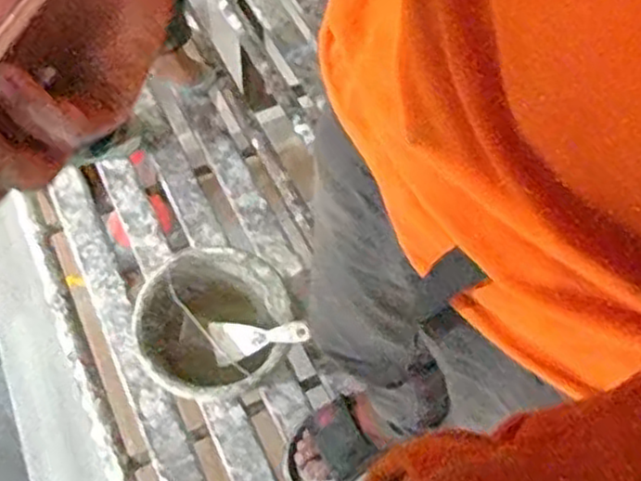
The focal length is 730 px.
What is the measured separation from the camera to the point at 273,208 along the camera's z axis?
1.51 m

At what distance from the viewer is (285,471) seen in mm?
1252

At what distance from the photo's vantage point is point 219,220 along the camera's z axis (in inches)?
58.39

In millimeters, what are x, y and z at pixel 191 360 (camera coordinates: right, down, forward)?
(-212, 196, 1208)

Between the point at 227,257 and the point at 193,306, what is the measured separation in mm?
102

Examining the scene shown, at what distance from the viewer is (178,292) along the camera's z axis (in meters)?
1.26

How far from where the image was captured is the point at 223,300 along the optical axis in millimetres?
1266

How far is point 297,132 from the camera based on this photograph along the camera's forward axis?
1599mm

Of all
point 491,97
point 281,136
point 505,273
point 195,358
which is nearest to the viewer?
point 491,97

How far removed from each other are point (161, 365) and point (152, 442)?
161mm

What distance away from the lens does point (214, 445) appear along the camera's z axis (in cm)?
128.3

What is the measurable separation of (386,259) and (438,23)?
3.637ft

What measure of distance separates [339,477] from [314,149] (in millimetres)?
683

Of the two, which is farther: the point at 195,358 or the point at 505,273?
the point at 195,358

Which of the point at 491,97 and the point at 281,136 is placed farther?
the point at 281,136

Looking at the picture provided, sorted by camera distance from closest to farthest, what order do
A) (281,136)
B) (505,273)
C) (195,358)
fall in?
(505,273) < (195,358) < (281,136)

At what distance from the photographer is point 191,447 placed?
4.201 feet

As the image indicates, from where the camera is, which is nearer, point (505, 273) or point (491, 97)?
point (491, 97)

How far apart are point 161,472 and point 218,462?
9.7 centimetres

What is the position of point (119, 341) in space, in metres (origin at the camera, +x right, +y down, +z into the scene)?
(-0.368, 0.183, 1.333)

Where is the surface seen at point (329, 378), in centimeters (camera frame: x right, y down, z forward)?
(1.6, 24.8, 135.4)

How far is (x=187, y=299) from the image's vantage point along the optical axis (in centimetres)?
126.3

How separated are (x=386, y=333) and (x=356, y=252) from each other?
0.20 m
